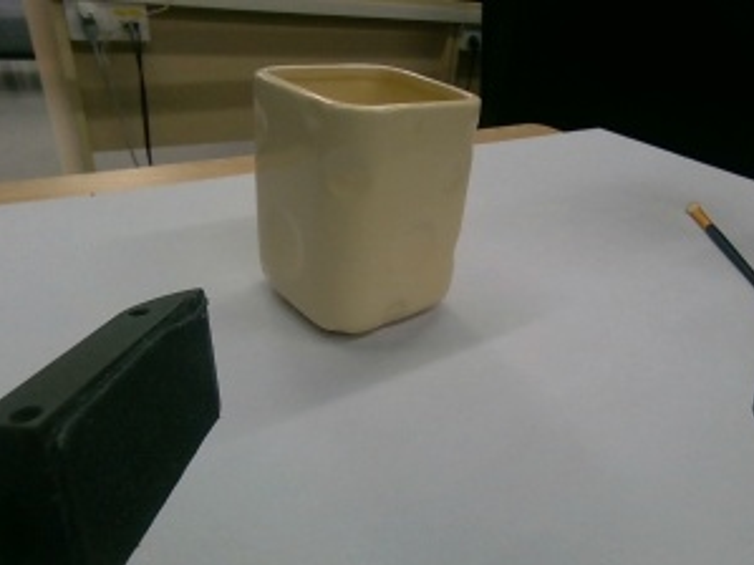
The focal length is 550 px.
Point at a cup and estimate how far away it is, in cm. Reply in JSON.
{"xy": [361, 195], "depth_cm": 22.5}
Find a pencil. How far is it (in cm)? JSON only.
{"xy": [730, 253], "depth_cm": 40.9}
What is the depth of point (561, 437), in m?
0.229
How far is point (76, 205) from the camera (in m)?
0.365
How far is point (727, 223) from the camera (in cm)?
47.0
